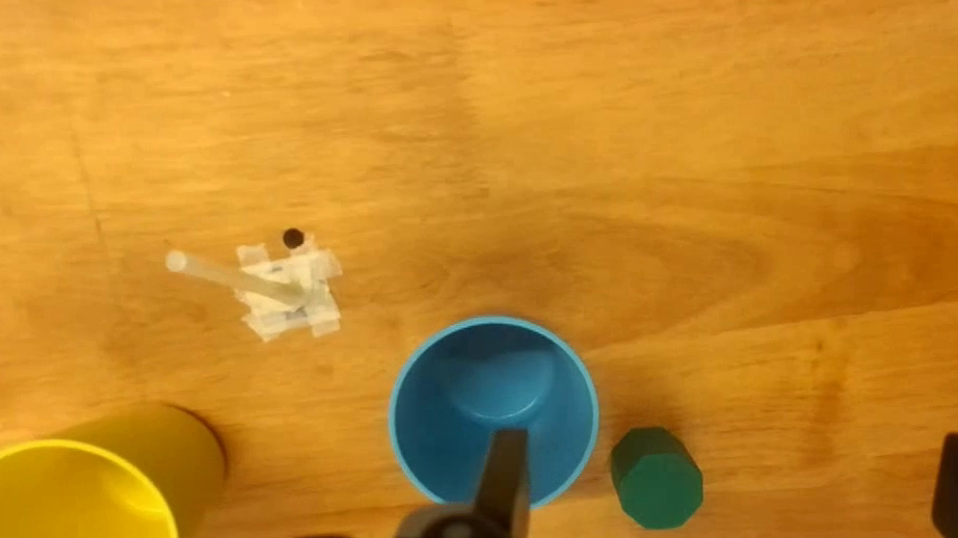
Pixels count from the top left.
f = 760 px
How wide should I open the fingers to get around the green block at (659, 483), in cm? 4.1 centimeters
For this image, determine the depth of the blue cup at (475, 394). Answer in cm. 36.3 centimeters
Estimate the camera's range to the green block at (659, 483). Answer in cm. 34.2 centimeters
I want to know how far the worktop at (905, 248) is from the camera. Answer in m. 0.369 meters
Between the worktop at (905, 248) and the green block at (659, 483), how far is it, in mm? 166 millimeters
